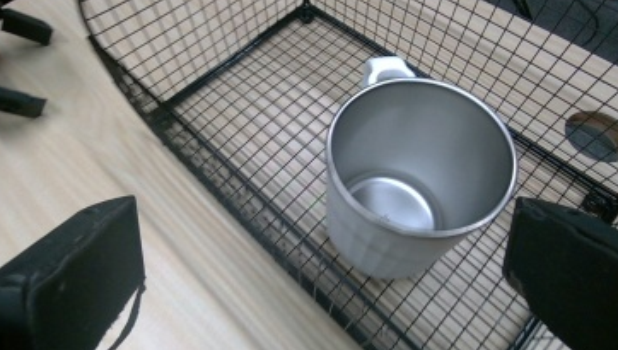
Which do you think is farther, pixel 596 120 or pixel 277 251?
pixel 596 120

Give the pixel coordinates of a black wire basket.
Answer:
(209, 29)

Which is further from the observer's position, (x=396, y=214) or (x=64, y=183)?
(x=64, y=183)

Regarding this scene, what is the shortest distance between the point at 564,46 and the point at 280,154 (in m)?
0.283

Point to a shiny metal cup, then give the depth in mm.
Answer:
[420,175], 258 mm

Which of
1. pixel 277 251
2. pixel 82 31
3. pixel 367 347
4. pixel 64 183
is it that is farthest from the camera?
pixel 82 31

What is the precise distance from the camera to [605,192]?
282 mm

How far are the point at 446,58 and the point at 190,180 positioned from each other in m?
0.255

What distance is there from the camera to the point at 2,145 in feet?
1.036

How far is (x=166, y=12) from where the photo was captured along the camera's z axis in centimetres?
39.1

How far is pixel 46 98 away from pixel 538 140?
43.6cm

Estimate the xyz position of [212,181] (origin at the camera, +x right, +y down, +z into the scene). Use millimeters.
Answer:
(-77, 6, 292)

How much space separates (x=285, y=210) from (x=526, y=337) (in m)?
0.177

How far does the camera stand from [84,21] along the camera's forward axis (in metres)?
0.227

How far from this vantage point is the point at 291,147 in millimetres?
310

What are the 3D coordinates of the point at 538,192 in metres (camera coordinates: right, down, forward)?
(0.171, 0.013, 0.286)

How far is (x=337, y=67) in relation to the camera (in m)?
0.350

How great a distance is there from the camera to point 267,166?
0.301m

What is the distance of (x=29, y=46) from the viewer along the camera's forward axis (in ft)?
1.224
